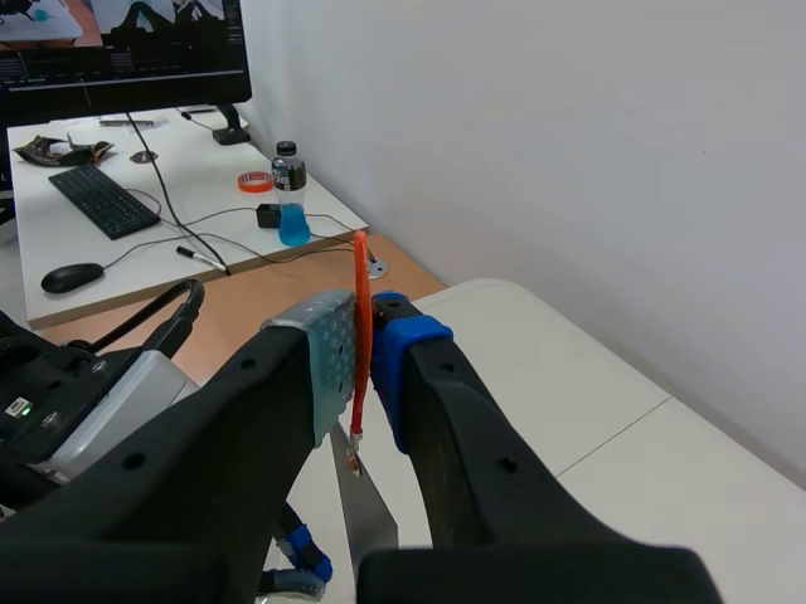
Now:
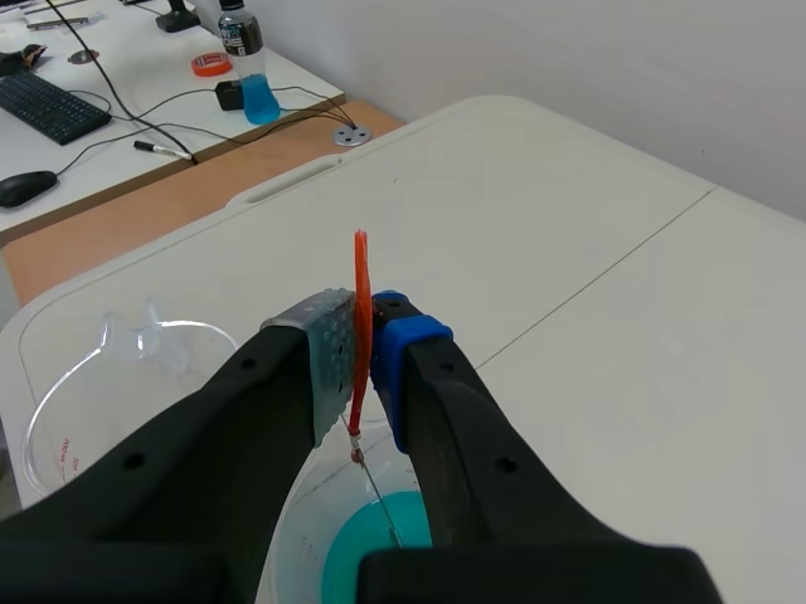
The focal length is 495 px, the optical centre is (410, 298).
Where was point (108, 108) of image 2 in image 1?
[159, 211]
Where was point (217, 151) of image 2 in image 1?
[249, 266]
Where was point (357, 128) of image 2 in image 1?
[375, 263]
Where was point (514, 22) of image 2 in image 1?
[522, 212]
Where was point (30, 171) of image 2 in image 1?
[82, 263]
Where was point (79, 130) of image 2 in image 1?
[130, 228]
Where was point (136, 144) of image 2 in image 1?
[179, 249]
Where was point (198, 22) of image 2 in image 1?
[249, 139]
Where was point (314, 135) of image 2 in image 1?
[337, 263]
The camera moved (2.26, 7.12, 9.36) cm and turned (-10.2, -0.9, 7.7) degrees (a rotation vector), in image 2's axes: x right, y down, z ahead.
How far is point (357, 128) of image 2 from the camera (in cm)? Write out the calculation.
Same point in image 1: (375, 263)
Lens distortion: small
Without the rotation = (375, 263) rotated by (10.2, 0.9, -7.7) degrees = (371, 177)
Disparity in y = 177 − 128 = 49 px
Pixels from centre = 177 − 298 = -121 px
Depth = (focal length × move down − pixels from centre × move ahead) / disparity = (495 × 7.12 − (-121) × 9.36) / 49 = (3524.4 − (-1132.56)) / 49 = 4656.96 / 49 = 95.0 cm
